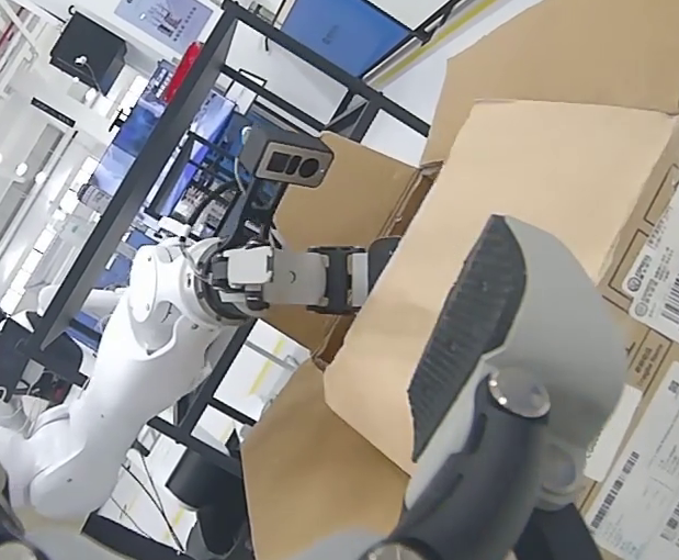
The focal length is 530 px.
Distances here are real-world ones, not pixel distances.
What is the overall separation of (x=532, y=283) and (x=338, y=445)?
358mm

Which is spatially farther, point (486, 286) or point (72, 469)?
point (72, 469)

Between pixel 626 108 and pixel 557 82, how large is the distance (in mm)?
78

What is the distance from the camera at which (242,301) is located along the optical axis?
414mm

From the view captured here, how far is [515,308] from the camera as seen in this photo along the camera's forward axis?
0.293 feet

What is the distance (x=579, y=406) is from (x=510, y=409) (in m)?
0.013

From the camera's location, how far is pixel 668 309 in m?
0.299

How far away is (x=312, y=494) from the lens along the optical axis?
0.410 meters

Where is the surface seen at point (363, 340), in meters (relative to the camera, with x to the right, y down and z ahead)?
(0.015, 0.046, 0.386)

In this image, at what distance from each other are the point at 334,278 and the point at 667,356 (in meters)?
0.195

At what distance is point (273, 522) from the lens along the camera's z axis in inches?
16.78

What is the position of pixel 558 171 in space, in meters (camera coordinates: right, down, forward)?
(0.123, -0.058, 0.319)

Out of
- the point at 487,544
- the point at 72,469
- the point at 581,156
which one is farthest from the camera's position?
the point at 72,469

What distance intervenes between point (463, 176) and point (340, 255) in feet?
0.335

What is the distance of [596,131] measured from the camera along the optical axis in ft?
1.023

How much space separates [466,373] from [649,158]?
0.247 metres

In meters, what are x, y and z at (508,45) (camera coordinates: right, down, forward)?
(0.145, -0.193, 0.456)

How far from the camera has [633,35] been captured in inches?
12.53

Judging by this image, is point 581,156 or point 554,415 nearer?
point 554,415

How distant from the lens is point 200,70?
37.34 inches

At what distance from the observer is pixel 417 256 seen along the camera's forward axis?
0.373m

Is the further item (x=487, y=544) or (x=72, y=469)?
(x=72, y=469)

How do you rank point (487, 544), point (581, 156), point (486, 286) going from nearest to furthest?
point (487, 544)
point (486, 286)
point (581, 156)
